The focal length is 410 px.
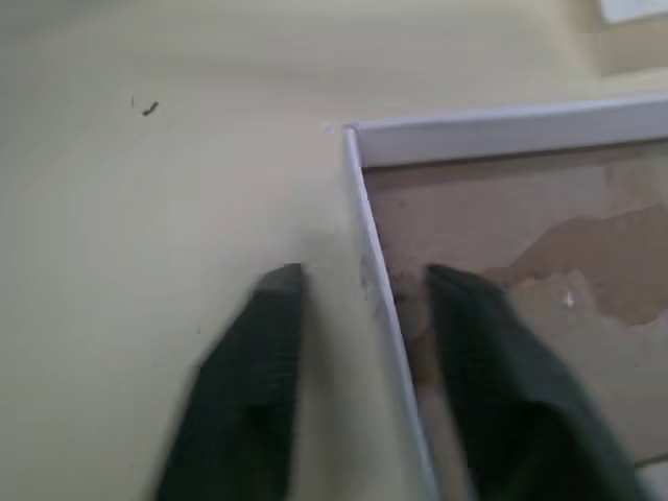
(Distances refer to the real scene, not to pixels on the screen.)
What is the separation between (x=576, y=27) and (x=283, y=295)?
15.6 cm

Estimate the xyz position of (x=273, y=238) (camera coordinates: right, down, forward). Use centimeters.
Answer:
(-1.5, -0.3, 11.0)

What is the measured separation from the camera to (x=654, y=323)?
0.370ft

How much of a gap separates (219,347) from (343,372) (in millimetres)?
38

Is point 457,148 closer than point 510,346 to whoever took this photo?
No

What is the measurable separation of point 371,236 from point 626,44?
13.6 cm

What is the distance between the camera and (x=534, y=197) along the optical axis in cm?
11.8

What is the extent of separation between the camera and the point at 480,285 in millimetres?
80

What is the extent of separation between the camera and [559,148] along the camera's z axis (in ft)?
0.400

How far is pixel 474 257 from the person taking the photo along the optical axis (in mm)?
109

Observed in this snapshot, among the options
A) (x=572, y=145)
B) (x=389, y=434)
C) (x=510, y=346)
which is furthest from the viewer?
(x=572, y=145)

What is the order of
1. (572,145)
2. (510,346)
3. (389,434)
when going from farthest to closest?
(572,145)
(389,434)
(510,346)

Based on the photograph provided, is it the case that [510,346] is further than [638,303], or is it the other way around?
[638,303]

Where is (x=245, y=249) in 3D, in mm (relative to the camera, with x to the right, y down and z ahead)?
(-22, 0, 108)

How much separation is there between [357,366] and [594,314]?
7.0 cm

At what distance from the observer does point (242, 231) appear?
110mm

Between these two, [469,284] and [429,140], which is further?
[429,140]

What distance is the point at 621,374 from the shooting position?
108 millimetres

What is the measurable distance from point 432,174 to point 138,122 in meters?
0.087

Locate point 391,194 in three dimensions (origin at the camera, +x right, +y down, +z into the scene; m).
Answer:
(0.018, -0.016, 0.117)

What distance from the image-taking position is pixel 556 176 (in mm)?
122

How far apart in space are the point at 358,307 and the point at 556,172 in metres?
0.073

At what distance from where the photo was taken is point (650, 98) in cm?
11.7
